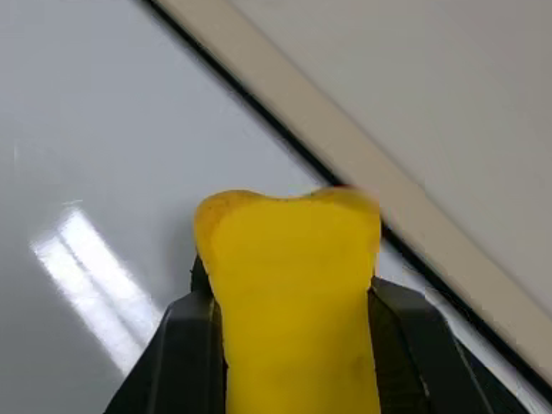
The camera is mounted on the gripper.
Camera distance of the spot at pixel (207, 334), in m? Around 0.081 meters.
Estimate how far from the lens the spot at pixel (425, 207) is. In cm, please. About 13.2 centimeters from the camera.
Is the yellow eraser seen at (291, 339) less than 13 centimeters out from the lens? Yes.
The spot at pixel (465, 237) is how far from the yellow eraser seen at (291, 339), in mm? Close to 59 millimeters.
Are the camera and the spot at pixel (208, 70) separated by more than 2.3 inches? Yes.
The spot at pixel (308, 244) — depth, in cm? It's roughly 9.8 centimeters from the lens.
